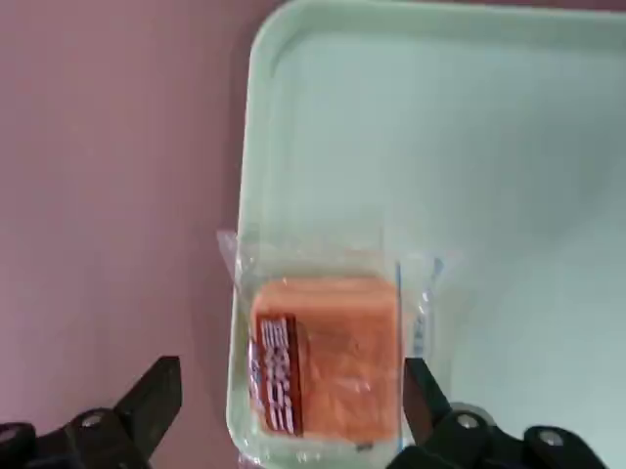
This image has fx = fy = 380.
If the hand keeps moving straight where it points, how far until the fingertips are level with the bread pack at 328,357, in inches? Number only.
0.6
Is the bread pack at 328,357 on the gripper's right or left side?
right
